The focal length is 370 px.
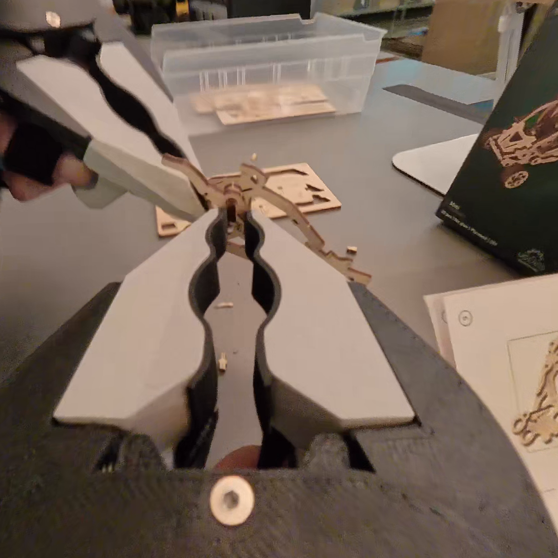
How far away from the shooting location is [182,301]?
87mm

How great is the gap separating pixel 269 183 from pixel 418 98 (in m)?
0.35

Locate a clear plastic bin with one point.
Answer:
(268,65)

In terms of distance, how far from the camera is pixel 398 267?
283 mm

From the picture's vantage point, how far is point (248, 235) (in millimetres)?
124

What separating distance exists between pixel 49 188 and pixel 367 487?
215mm

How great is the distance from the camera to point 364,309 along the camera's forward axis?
0.297 feet

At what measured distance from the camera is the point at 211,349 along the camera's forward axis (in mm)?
76

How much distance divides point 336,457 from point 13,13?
0.19 m

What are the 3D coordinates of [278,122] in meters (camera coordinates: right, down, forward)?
(-0.004, -0.220, 0.495)

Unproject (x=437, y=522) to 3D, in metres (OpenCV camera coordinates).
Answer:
(0.020, 0.031, 0.054)

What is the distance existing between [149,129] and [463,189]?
24.1 centimetres

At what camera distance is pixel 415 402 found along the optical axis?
0.237 ft

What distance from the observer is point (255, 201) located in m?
0.34

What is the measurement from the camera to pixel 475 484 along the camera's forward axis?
0.204 ft
